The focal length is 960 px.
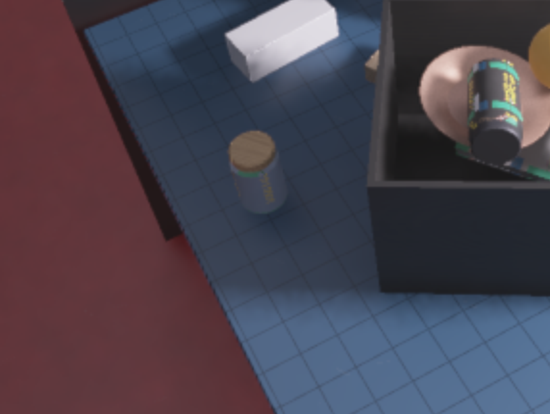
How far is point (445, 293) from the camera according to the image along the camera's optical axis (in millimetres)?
1173

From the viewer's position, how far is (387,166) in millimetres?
1176

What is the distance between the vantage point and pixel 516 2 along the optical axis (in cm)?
115.2

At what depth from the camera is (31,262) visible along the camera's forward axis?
83.37 inches

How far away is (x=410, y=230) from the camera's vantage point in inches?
42.14

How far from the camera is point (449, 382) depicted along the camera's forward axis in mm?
1107

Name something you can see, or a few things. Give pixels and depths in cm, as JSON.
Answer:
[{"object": "jar", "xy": [256, 172], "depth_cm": 121.8}, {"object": "block", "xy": [281, 35], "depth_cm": 140.6}]

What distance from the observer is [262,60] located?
141.4 cm

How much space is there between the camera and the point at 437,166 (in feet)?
4.223

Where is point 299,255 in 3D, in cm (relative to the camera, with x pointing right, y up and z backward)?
(3.2, -6.2, -124.2)
